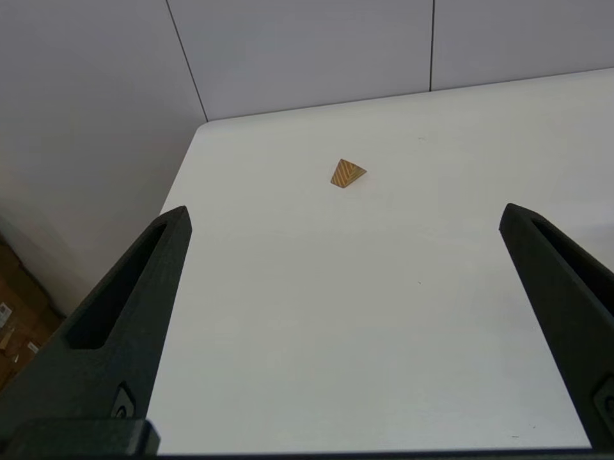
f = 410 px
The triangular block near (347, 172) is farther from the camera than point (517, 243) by 0.440 m.
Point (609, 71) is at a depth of 0.674 m.
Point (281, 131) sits 0.678 m from the camera.
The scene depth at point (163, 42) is 0.678 m.
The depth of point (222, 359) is 0.373 m.
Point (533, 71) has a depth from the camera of 0.683 m.
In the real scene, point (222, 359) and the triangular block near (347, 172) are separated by 0.292 m, point to point.
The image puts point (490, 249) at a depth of 0.421 m.
